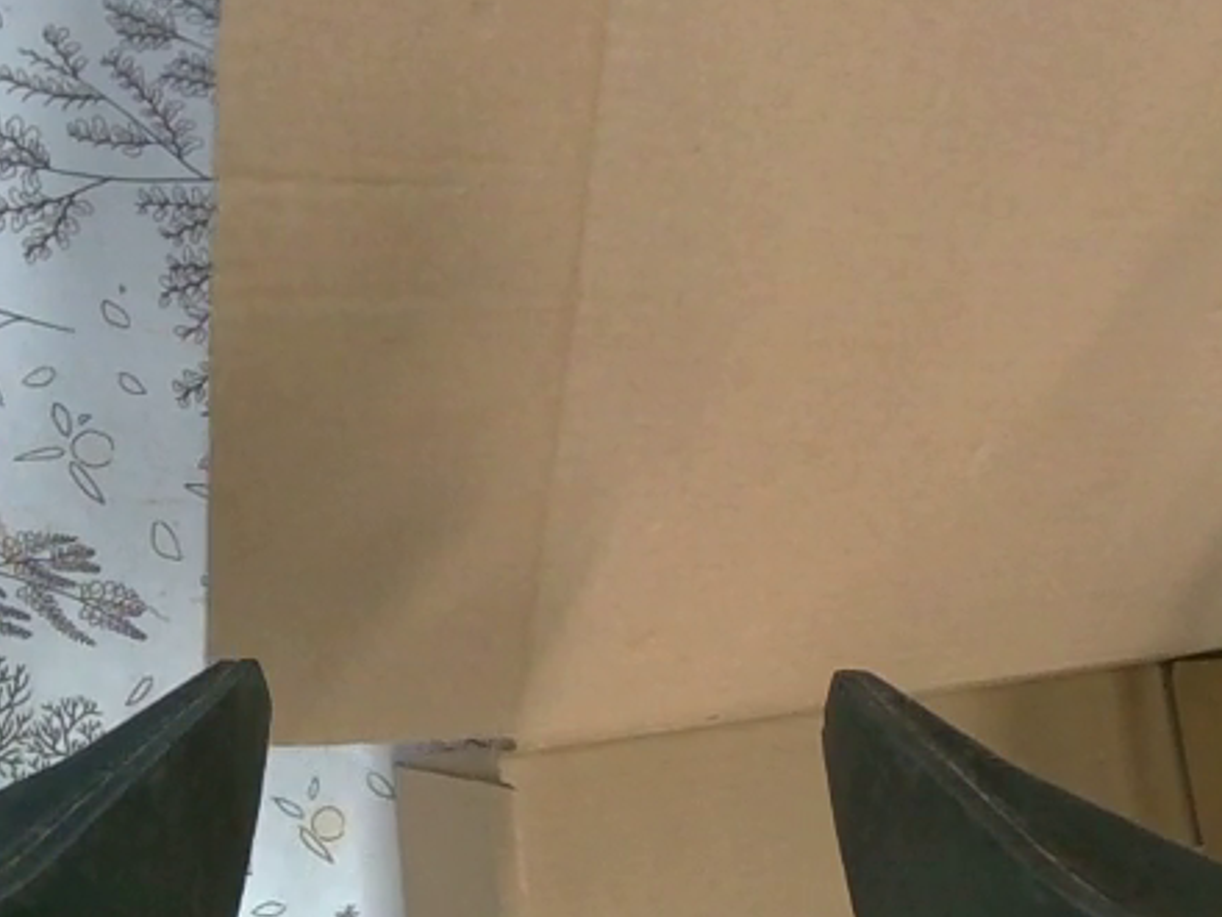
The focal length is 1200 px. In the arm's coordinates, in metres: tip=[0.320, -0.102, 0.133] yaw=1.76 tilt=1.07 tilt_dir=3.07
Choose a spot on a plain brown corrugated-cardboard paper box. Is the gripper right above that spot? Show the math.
Plain brown corrugated-cardboard paper box: at (928, 401)
Going straight down, the gripper lands at: (434, 693)
Error right in the picture ≈ 0.091 m
Error up in the picture ≈ 0.055 m
Picture right, in the arm's axes = (cos(yaw), sin(yaw)) = (cos(1.76), sin(1.76)) = (-0.188, 0.982)
Picture up, in the arm's axes = (-sin(yaw), cos(yaw)) = (-0.982, -0.188)
Move = error right × picture right + error up × picture up = 0.091 × (-0.188, 0.982) + 0.055 × (-0.982, -0.188) = (-0.071, 0.079) m
Target = tip + move = (0.320, -0.102) + (-0.071, 0.079) = (0.249, -0.023) m
Distance to move = √((-0.071)² + 0.079²) = 0.106 m
Lined up (within 0.02 m)? 0.106 ≥ 0.02, so no
